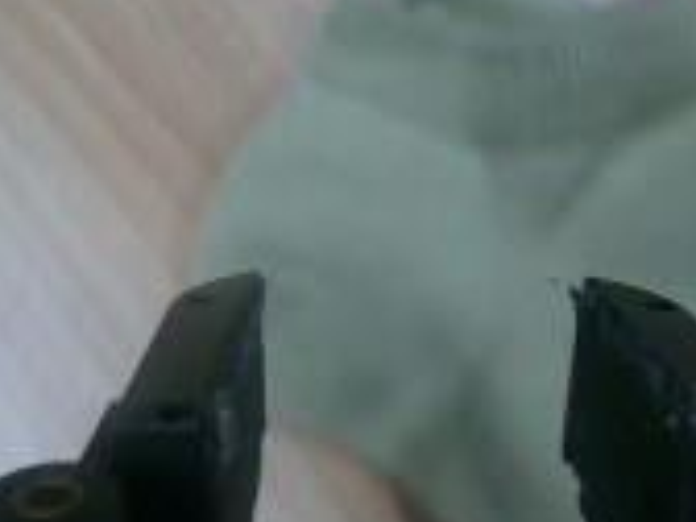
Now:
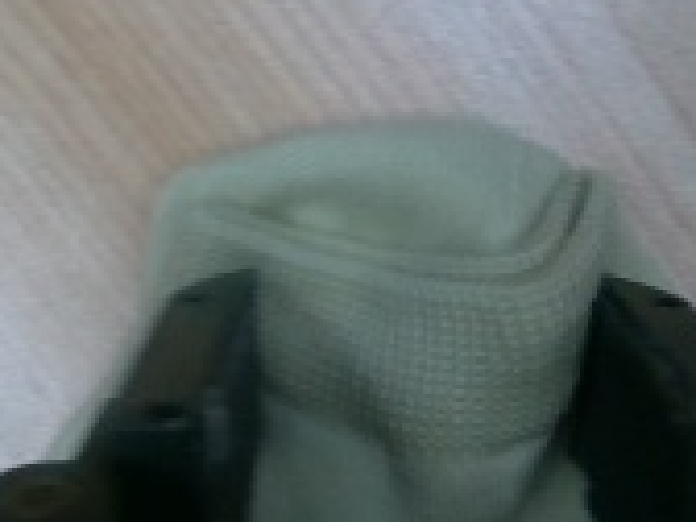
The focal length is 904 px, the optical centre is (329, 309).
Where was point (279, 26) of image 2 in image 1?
out of view
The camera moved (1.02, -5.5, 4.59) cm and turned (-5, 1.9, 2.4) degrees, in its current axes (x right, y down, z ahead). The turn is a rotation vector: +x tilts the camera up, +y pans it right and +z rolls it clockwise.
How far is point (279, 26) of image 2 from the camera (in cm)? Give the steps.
In image 1: out of view, so can't triangulate
Depth ~ 11.2 cm
